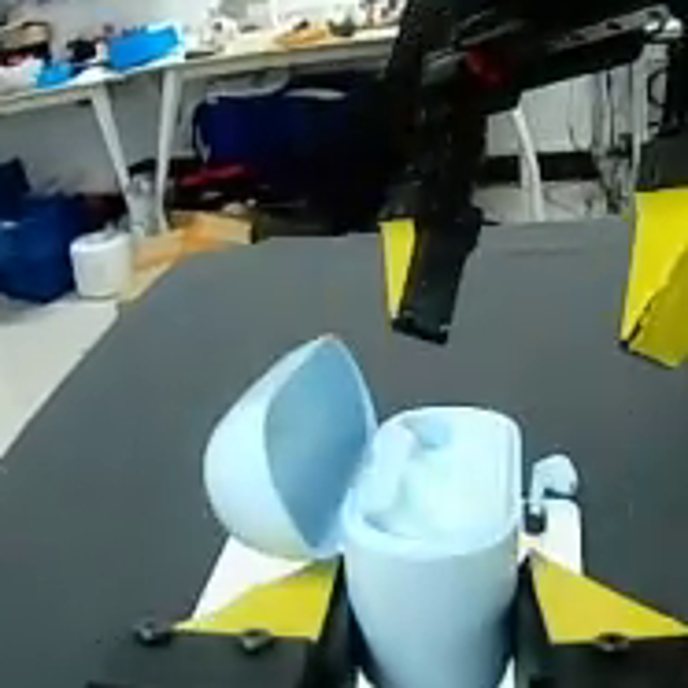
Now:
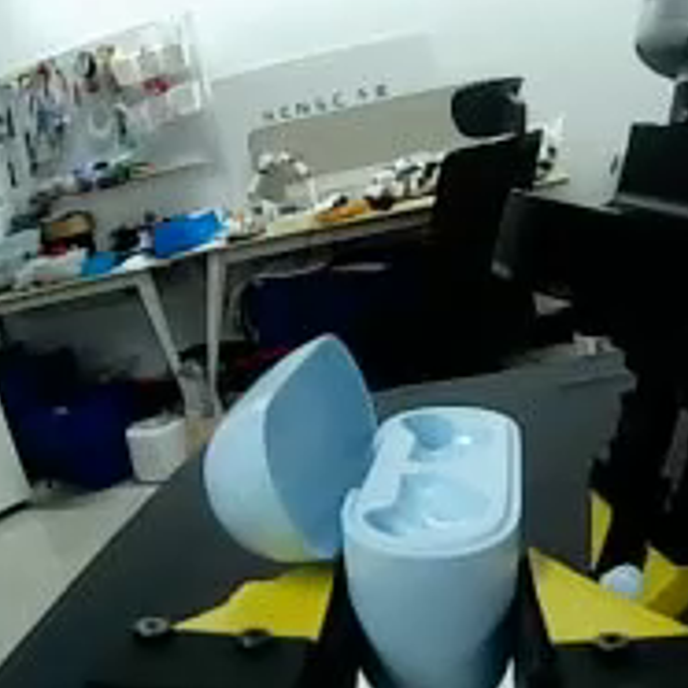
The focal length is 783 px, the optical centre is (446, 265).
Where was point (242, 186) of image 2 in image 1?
[203, 2]
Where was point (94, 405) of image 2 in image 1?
[40, 218]
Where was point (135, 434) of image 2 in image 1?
[79, 248]
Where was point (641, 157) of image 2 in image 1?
moved
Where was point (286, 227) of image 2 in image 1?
[245, 46]
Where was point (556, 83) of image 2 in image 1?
out of view
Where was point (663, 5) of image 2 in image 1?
moved
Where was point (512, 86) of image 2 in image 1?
out of view
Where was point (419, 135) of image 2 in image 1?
out of view
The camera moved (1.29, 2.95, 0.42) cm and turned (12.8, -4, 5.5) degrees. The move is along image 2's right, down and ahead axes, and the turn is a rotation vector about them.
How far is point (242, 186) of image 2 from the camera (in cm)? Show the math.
Match in image 1: (203, 2)
Lens distortion: too large to triangulate
Estimated depth: about 315.4 cm
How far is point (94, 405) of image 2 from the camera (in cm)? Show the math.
Match in image 1: (40, 218)
Lens distortion: too large to triangulate
Estimated depth: about 258.9 cm
